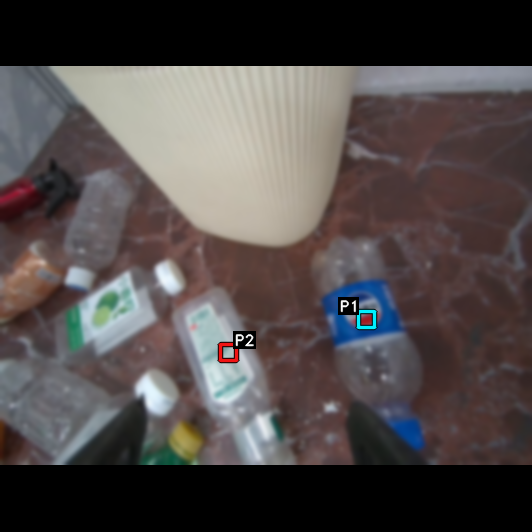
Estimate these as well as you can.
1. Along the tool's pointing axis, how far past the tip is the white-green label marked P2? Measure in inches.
3.5 inches.
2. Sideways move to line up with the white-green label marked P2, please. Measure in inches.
Left 0.4 inches.
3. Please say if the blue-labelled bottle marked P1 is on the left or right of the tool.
Right.
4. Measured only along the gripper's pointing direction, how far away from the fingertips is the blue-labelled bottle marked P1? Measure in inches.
3.4 inches.
